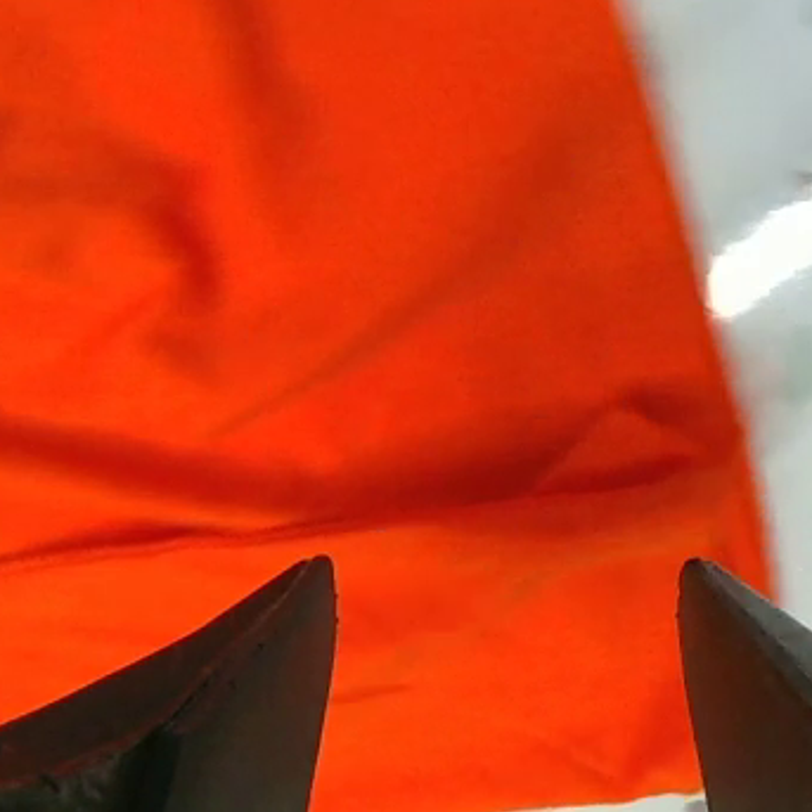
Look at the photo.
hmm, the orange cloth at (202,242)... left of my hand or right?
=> Left
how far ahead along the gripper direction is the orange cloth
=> 100 millimeters
